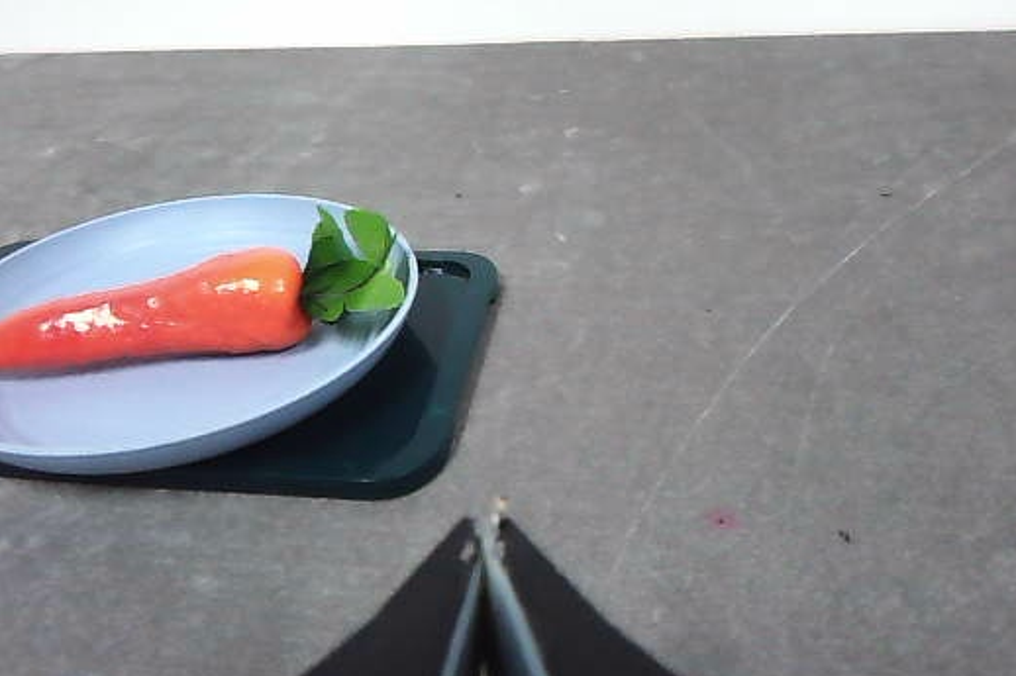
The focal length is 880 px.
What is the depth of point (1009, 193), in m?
0.44
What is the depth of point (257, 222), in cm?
42.6
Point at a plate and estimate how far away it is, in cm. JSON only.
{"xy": [165, 412], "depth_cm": 33.5}
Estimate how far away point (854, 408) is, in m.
0.32
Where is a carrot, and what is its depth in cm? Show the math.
Position in the image: (240, 302)
Endpoints: (25, 371), (388, 251)
Size in pixels = √((388 − 25)² + (371 − 251)²) = 382 px
Real size ≈ 15.0 cm
Distance from the camera = focal length × real size ÷ size in pixels = 880 × 15.0 ÷ 382 = 34.6 cm
